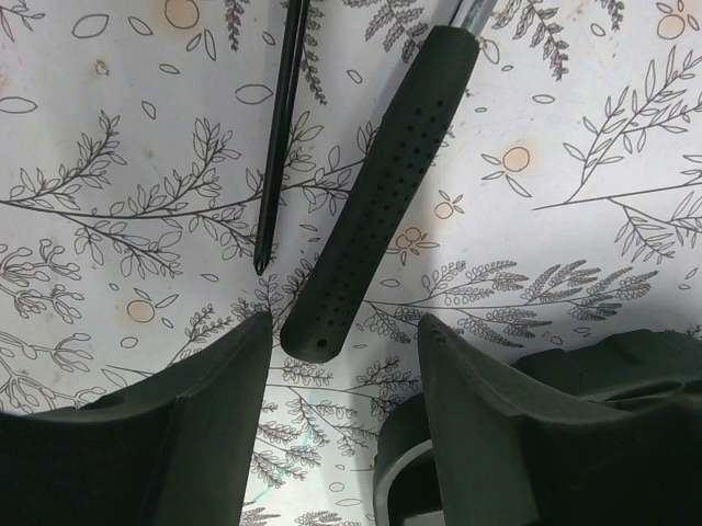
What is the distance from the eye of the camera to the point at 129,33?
0.114 m

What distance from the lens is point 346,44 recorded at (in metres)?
0.119

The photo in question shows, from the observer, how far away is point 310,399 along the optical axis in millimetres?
164

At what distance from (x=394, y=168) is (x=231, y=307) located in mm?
73

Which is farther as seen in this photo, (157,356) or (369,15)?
(157,356)

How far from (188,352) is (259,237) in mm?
53

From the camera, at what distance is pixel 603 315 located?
15.9 centimetres

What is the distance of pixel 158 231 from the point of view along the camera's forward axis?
0.135 metres

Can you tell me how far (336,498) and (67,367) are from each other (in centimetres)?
12.0

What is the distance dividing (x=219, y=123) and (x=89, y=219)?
52 mm

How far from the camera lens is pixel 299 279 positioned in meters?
0.145

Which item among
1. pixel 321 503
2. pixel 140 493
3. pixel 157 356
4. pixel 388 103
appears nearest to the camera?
pixel 140 493

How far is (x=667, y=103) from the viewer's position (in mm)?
131

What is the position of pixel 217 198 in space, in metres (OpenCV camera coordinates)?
(-0.042, -0.022, 0.132)

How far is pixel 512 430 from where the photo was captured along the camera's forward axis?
63mm

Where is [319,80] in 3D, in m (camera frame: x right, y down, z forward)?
(-0.010, -0.054, 0.122)

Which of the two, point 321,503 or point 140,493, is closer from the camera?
point 140,493

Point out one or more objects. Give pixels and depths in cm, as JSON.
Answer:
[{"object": "thin screwdriver shaft", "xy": [283, 132], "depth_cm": 12.2}, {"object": "case", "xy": [614, 367], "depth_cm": 13.9}]
